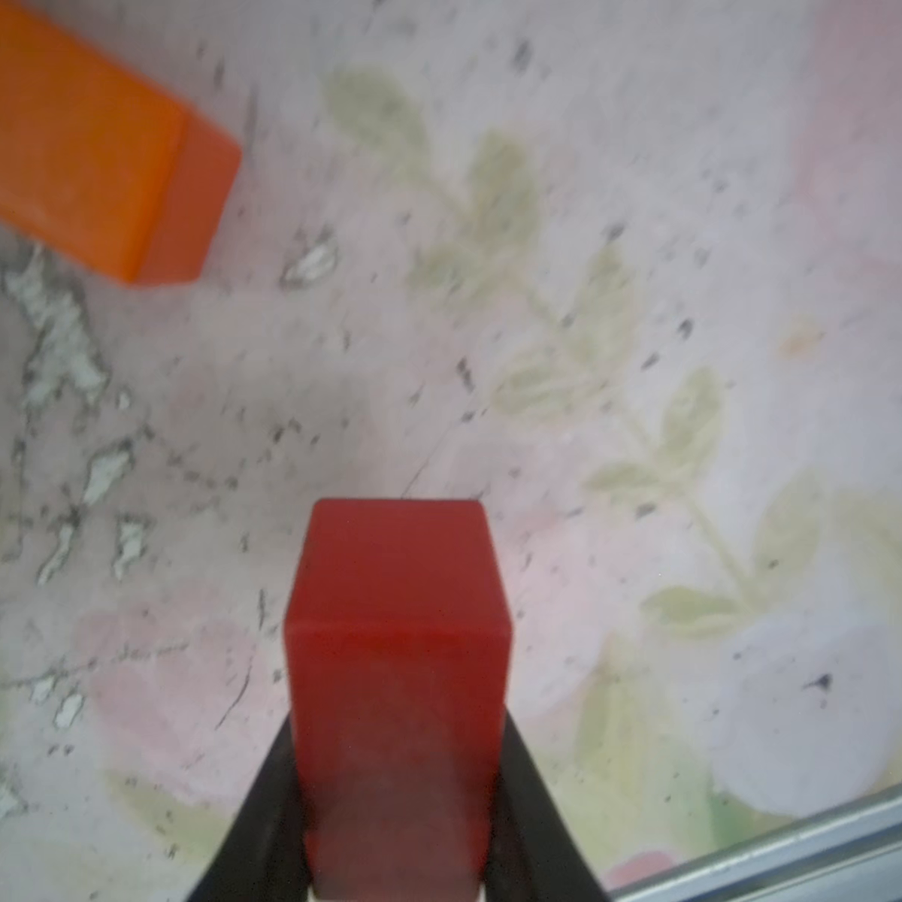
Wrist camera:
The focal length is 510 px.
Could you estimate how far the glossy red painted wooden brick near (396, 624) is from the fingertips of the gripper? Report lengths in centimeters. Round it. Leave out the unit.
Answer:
4
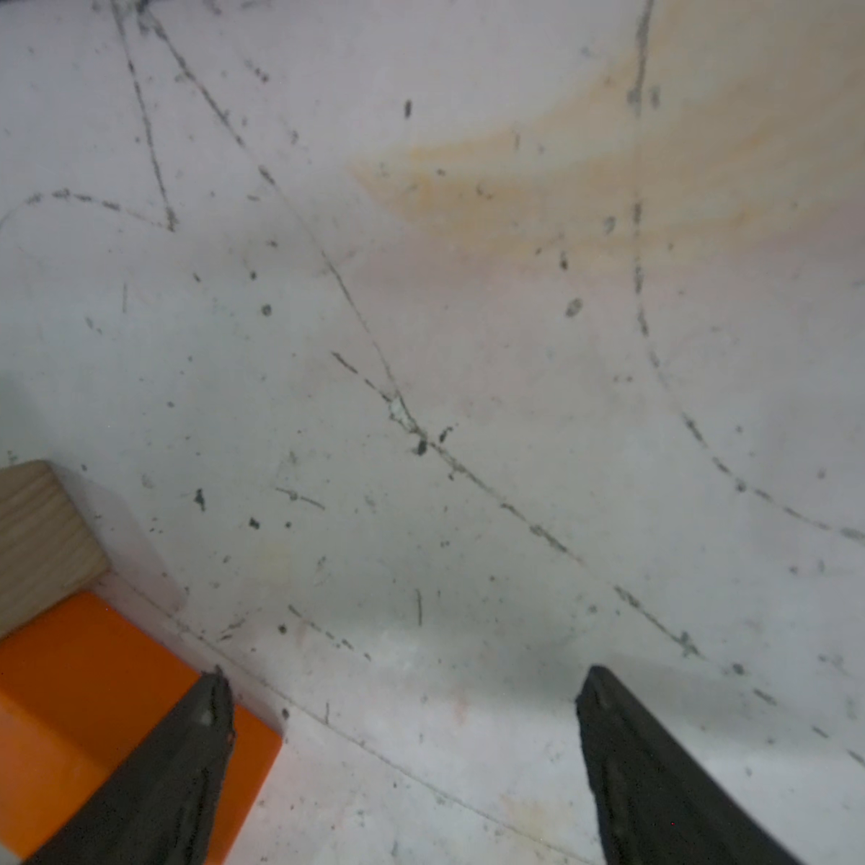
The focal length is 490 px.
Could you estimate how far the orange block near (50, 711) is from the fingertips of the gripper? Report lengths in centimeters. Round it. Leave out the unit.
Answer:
7
